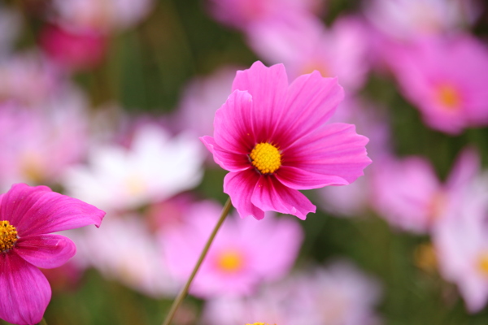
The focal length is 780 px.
Guess how far the pink cosmos flower @ [283, 140] is from the lens.
0.316m
Determine whether the spot at pixel [302, 153] is located at a distance greater than 0.2m from the camera.
yes
In this image, is the yellow flower disc @ [266, 158] over 0.15m away from the camera?
yes
please estimate depth for the pink petal @ [330, 152]
0.308m
